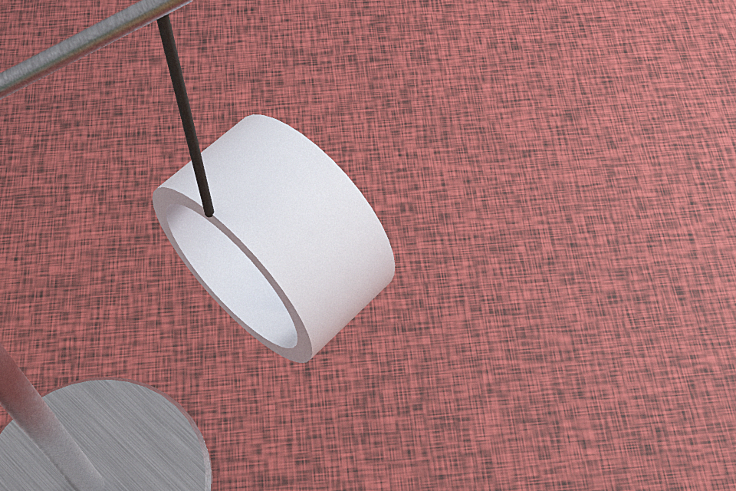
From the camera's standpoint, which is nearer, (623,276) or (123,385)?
(123,385)

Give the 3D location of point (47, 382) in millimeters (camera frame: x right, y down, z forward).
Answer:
(-196, 83, 597)

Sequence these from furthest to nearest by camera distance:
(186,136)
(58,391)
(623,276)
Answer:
(623,276) > (58,391) > (186,136)

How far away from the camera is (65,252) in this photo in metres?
0.642

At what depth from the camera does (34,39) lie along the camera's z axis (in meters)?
0.733

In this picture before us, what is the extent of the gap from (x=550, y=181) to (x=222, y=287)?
1.033 ft

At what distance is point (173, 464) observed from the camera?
55.8cm

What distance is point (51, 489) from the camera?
55.0cm

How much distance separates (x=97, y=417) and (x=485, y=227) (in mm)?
275

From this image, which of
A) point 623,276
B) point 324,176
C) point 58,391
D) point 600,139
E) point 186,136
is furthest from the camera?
point 600,139

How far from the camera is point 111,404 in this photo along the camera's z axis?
1.888 feet

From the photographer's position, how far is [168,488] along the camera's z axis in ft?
1.809

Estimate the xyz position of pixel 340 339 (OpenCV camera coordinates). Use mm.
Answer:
(-18, 59, 614)

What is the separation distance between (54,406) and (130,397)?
1.75 inches

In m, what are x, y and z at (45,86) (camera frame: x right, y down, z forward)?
(-0.234, -0.115, 0.711)

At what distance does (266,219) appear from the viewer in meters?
0.357

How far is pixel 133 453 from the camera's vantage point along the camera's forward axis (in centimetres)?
56.1

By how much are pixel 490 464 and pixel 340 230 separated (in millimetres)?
261

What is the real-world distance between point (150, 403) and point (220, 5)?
32.9 cm

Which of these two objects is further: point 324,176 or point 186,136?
point 324,176

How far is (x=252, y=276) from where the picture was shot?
0.437 m

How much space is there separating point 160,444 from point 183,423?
18 mm

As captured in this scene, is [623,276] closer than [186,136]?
No
